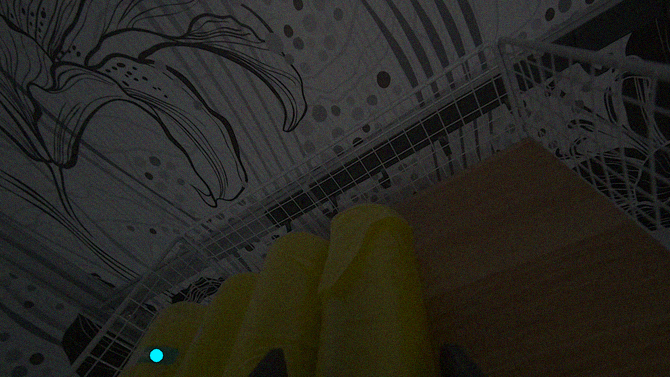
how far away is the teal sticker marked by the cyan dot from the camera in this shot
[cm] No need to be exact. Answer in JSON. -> {"value_cm": 17}
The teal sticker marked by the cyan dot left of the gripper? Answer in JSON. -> {"value": true}
